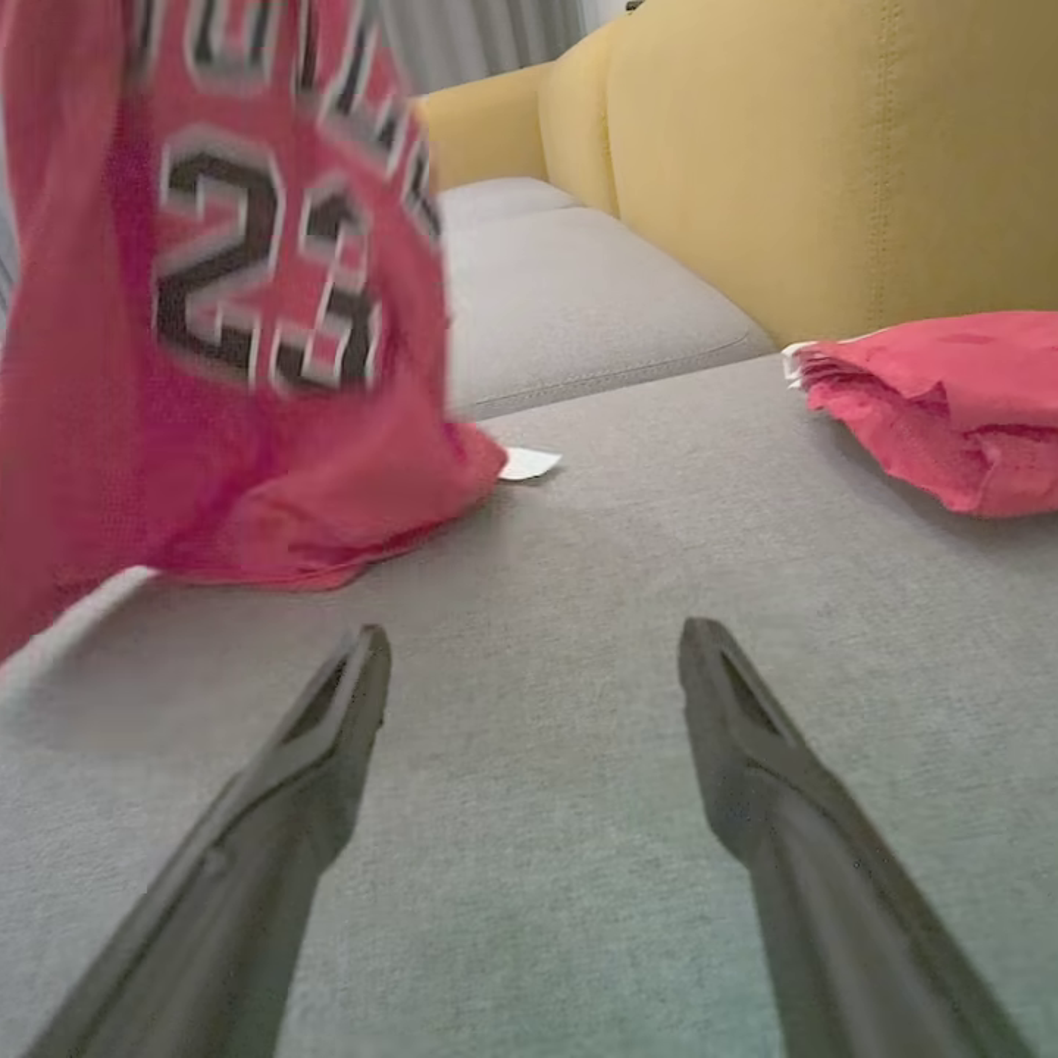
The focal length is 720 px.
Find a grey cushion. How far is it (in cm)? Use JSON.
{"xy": [904, 707], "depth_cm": 19.8}
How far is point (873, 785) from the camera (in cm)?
18.3
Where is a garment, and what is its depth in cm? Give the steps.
Position in the image: (213, 293)
Opposite edges: (3, 340), (448, 340)
Size in the image = 448 − 3 = 445 px
True size ≈ 13.7 cm
Depth = focal length × true size / size in the image = 720 × 13.7 / 445 = 22.2 cm
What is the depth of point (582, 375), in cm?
62.0
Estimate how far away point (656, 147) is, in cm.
109.1
